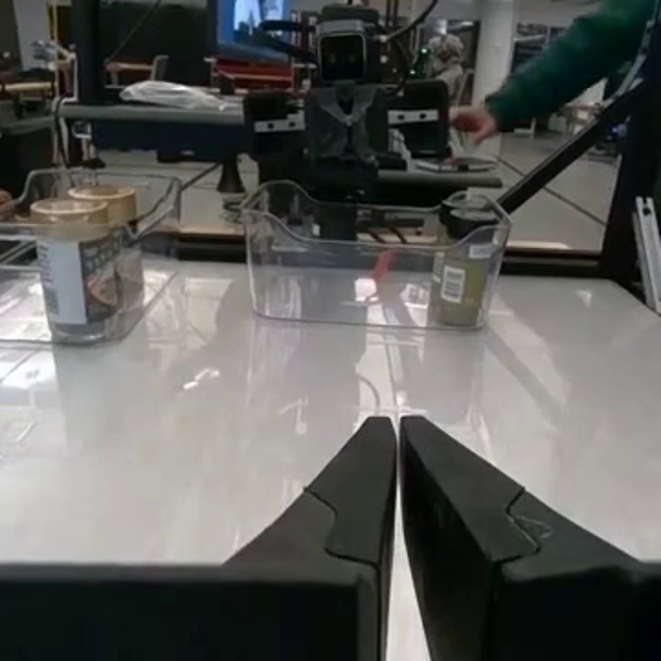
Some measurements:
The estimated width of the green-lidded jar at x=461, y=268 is 5.0 cm.
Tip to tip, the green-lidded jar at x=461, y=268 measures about 12.0 cm.
